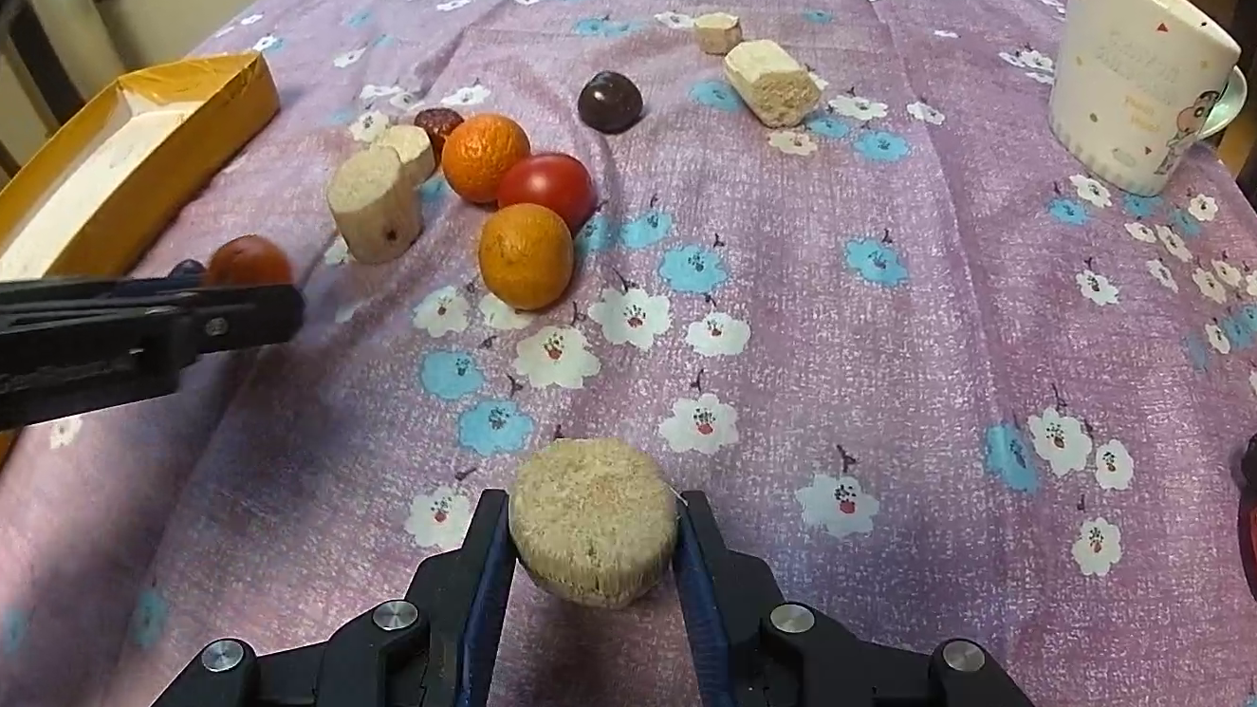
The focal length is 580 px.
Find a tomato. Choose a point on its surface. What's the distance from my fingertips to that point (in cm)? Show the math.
Where the fingertips would meet: pixel (590, 516), depth: about 12.9 cm
Tomato: pixel (546, 186), depth: about 18.5 cm
Forward = object depth - fingertip depth = 18.5 - 12.9 = 5.6 cm
Right of the fingertips: about -1.4 cm
Down from the fingertips: about -9.2 cm
Straight-line distance = sqrt(forward^2 + right^2 + down^2) = sqrt(5.6^2 + (-1.4)^2 + (-9.2)^2) = 10.9 cm
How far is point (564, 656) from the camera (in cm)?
12.0
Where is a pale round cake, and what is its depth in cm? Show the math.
Location: (594, 520)
Edge pixels: (510, 523), (676, 523)
Apparent size = 676 - 510 = 166 px
Physical size: about 3.1 cm
Depth = focal length * physical size / apparent size = 580 * 3.1 / 166 = 10.8 cm
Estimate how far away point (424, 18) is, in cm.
35.7
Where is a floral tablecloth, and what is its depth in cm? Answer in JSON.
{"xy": [875, 327], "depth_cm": 16.2}
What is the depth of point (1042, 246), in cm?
17.2
